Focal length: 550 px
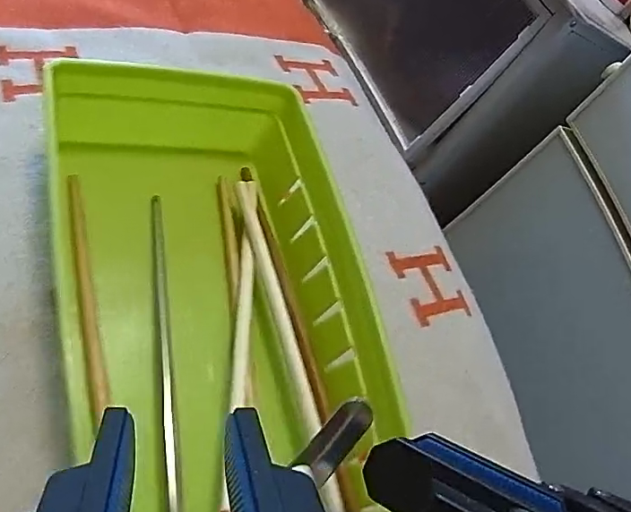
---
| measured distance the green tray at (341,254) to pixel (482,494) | 12.3 centimetres |
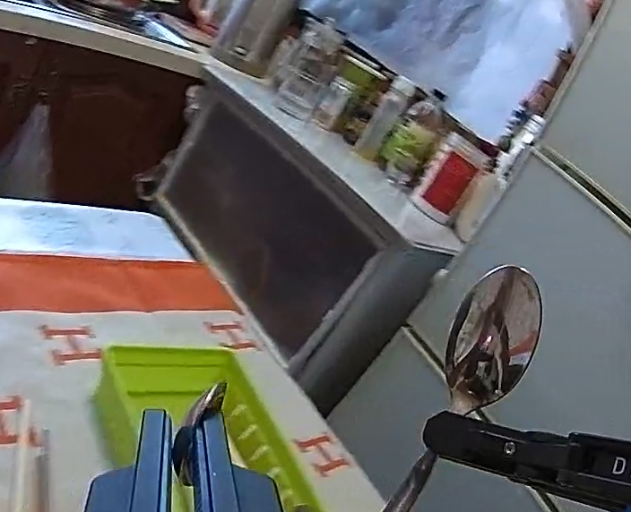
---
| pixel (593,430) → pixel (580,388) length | 5.9 centimetres |
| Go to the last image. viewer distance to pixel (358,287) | 86.9 centimetres |
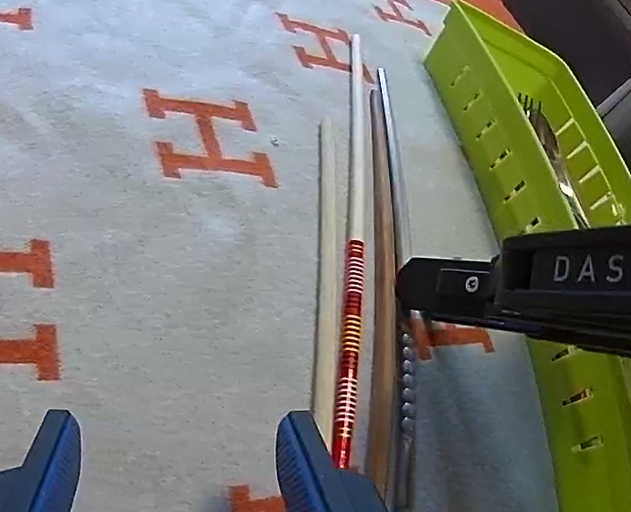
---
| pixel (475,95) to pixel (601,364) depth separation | 8.6 centimetres |
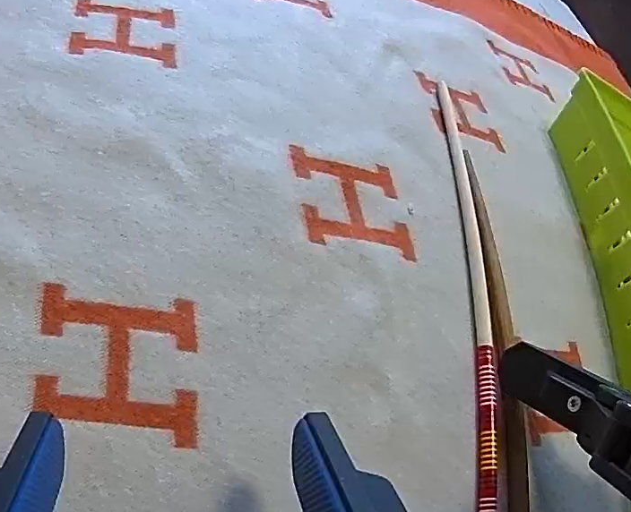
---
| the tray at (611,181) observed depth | 26.4 centimetres |
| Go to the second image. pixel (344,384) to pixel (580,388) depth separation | 30.7 centimetres |
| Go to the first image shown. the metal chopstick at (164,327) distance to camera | 21.0 centimetres |
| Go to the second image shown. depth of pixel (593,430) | 62.4 centimetres |
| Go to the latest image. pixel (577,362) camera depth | 22.7 centimetres |
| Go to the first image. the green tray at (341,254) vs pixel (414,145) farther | pixel (414,145) |
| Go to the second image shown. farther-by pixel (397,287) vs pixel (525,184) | 14.7 centimetres |
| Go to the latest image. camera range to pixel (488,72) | 32.6 centimetres |
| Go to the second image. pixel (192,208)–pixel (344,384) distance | 49.7 centimetres |
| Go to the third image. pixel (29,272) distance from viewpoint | 14.5 centimetres |
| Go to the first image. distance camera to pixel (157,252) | 22.7 centimetres |
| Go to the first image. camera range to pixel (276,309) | 23.2 centimetres |
